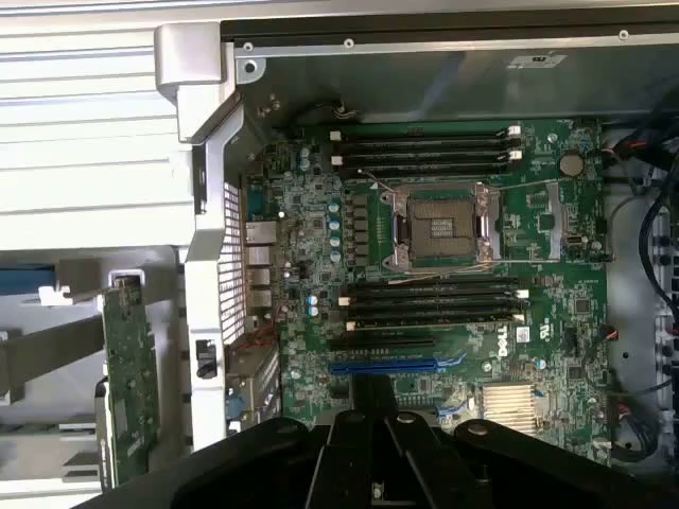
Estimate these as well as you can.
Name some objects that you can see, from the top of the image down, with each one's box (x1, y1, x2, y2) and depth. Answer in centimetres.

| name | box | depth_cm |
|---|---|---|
| black cable | [614, 86, 679, 152] | 33.6 |
| black cable | [283, 99, 358, 128] | 32.4 |
| green computer motherboard | [246, 120, 610, 463] | 35.3 |
| black cable | [639, 157, 679, 327] | 31.7 |
| black RAM slot | [337, 161, 510, 179] | 35.3 |
| blue plastic part | [0, 264, 56, 296] | 30.0 |
| black RAM slot | [343, 278, 520, 299] | 35.2 |
| green circuit board card | [102, 279, 159, 487] | 31.9 |
| black RAM slot | [354, 312, 517, 330] | 35.3 |
| black RAM slot | [328, 332, 435, 351] | 35.4 |
| blue PCIe slot | [329, 354, 466, 375] | 35.2 |
| silver heat sink | [483, 382, 536, 436] | 35.6 |
| blue plastic part | [436, 402, 467, 418] | 35.7 |
| black cable | [611, 411, 659, 462] | 35.7 |

